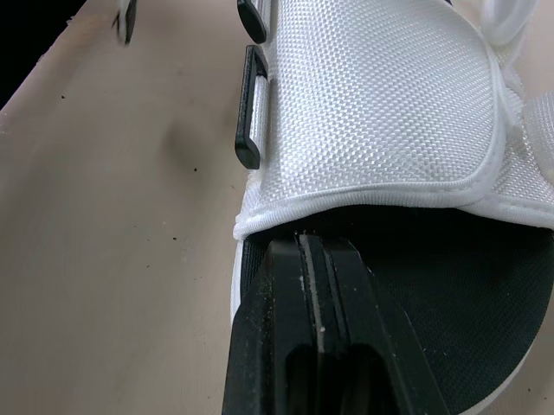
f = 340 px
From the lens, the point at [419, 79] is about 9.9 cm away.
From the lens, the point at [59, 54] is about 20.1 cm away.
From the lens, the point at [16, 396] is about 10.5 cm away.
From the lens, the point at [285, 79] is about 10.3 cm away.
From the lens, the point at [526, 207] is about 9.7 cm away.
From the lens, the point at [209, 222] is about 14.0 cm away.
